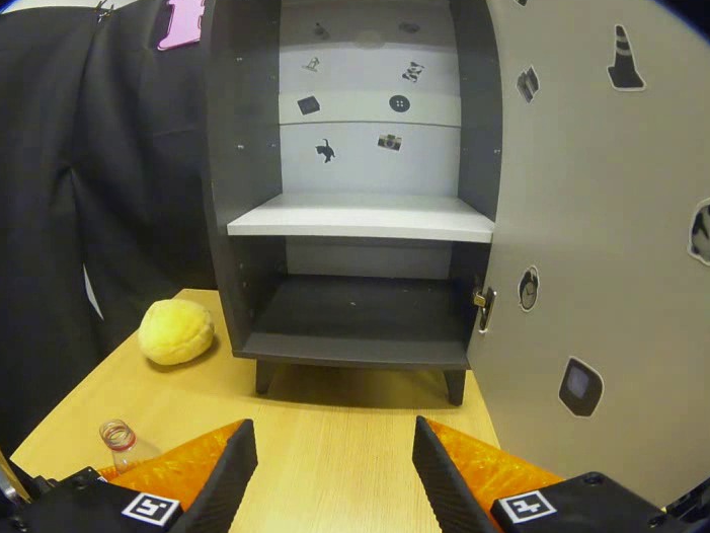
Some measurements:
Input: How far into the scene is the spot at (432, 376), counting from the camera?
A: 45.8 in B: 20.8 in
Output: B
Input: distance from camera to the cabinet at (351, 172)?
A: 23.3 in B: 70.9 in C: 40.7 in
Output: A
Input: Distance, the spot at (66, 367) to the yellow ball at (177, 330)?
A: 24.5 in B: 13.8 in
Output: A
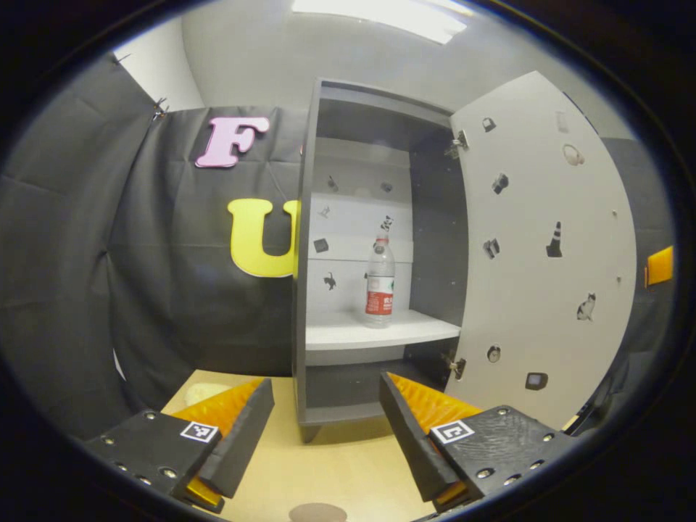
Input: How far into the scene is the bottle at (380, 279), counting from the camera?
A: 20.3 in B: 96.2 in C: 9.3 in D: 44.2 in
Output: A
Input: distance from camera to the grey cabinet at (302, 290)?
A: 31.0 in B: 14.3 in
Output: B
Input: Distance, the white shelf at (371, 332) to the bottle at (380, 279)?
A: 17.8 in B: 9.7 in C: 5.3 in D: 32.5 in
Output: C
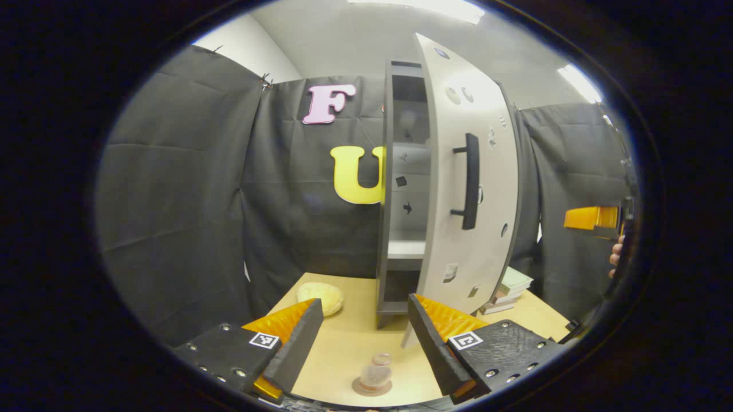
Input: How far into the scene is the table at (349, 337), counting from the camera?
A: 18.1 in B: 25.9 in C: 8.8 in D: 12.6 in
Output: A
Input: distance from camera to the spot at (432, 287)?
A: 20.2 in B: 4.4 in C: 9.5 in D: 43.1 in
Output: C
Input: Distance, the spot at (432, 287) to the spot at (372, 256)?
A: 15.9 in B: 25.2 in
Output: B
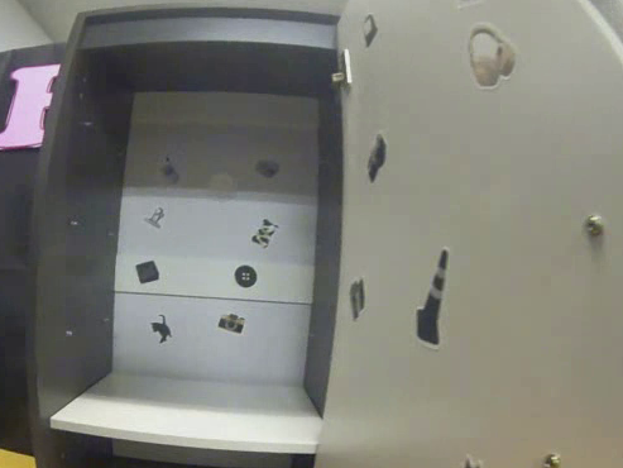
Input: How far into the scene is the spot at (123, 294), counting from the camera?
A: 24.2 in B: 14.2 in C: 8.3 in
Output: A
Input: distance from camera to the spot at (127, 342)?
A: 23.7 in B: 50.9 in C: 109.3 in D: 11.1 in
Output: A
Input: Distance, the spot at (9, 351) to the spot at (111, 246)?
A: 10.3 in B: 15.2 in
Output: B
